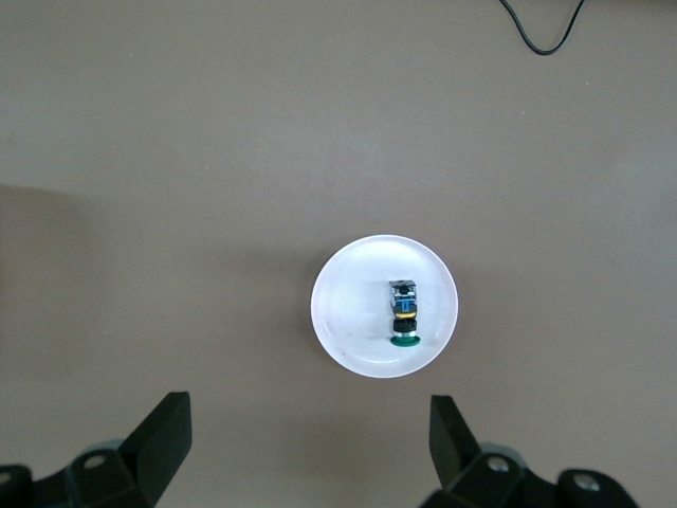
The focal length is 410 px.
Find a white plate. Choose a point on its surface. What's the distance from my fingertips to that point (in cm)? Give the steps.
Where the fingertips would meet: at (314, 404), depth: about 16.4 cm
White plate: at (351, 312), depth: about 53.0 cm
Ahead = object depth - fingertip depth = 53.0 - 16.4 = 36.6 cm
Right of the fingertips: about 2.4 cm
Down from the fingertips: about 1.4 cm
Straight-line distance = sqrt(ahead^2 + right^2 + down^2) = sqrt(36.6^2 + 2.4^2 + 1.4^2) = 36.7 cm
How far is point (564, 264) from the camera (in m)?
0.526
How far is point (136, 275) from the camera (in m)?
0.531
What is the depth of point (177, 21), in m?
0.489
